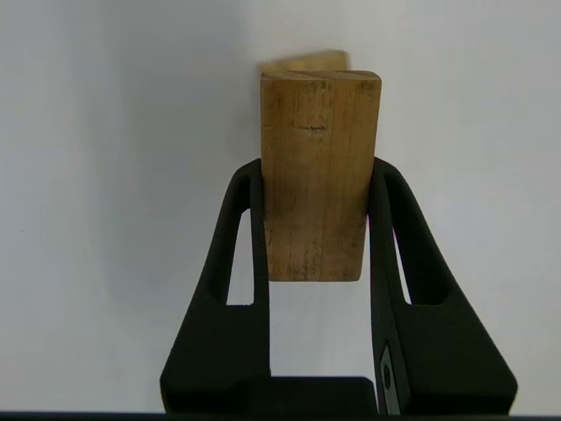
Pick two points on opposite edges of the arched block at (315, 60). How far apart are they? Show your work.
Actual span ~ 4.3 cm
Edge pixels: (259, 63), (349, 59)
Span in pixels = sqrt((349 - 259)**2 + (63 - 59)**2) = 90 px
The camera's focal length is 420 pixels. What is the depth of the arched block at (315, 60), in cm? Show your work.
Depth = focal length * actual span / span in pixels = 420 * 4.3 / 90 = 20.1 cm
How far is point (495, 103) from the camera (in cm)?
20.9
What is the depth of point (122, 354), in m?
0.237
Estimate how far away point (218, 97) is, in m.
0.198
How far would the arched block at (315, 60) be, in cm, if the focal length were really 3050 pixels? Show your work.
Depth = focal length * actual span / span in pixels = 3050 * 4.3 / 90 = 145.7 cm
